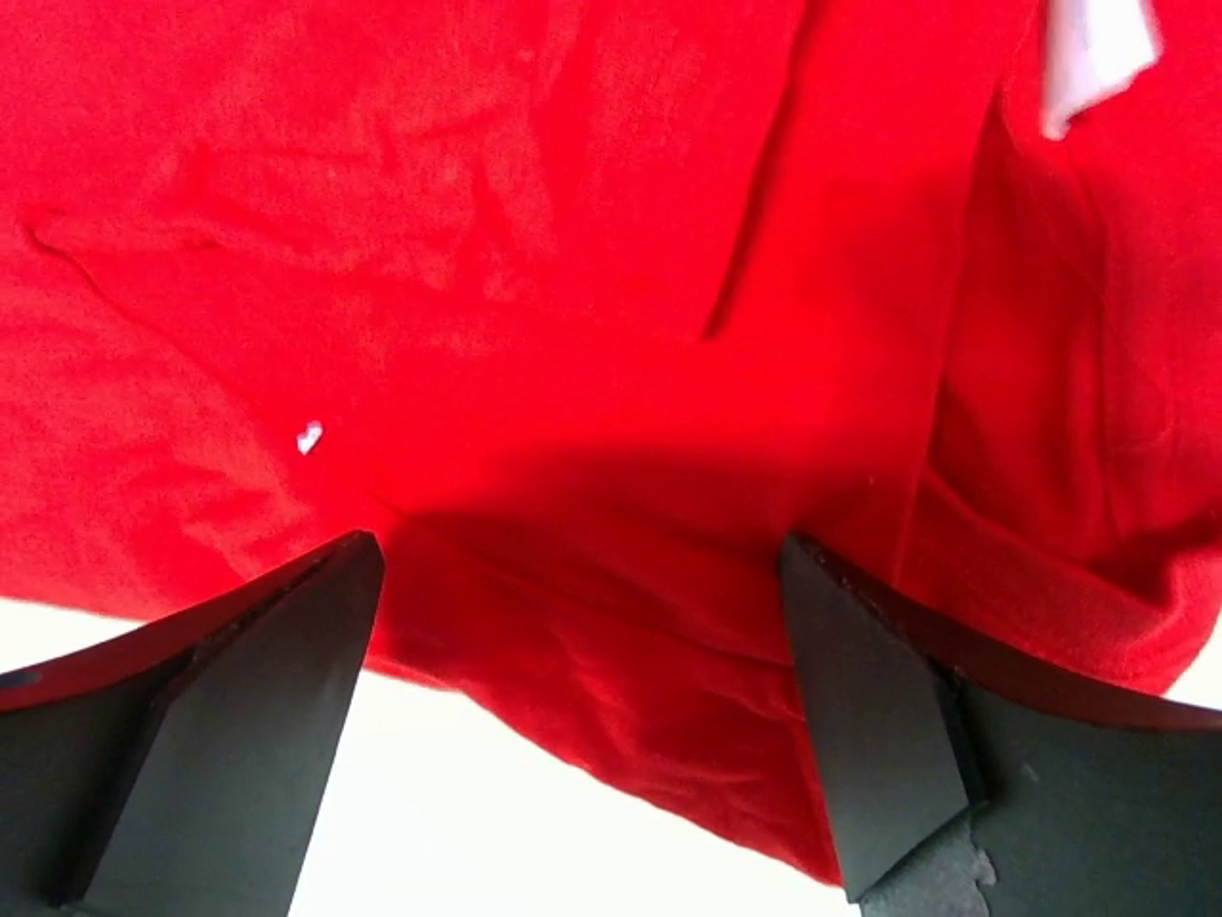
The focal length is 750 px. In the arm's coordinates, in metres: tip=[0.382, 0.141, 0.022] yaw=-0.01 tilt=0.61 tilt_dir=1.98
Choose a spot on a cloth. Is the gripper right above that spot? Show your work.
Cloth: at (604, 297)
Spot straight below the gripper: (585, 545)
Offset right in the picture: about 0.002 m
Offset up in the picture: about 0.049 m
Picture right, in the arm's axes = (cos(yaw), sin(yaw)) = (cos(-0.01), sin(-0.01)) = (1.000, -0.010)
Picture up, in the arm's axes = (-sin(yaw), cos(yaw)) = (0.010, 1.000)
Move = offset right * picture right + offset up * picture up = 0.002 * (1.000, -0.010) + 0.049 * (0.010, 1.000) = (0.002, 0.049) m
Goal = tip + move = (0.382, 0.141) + (0.002, 0.049) = (0.384, 0.190) m
Distance to move = sqrt(0.002^2 + 0.049^2) = 0.049 m
Lined up (within 0.02 m)? 0.049 >= 0.02, so no
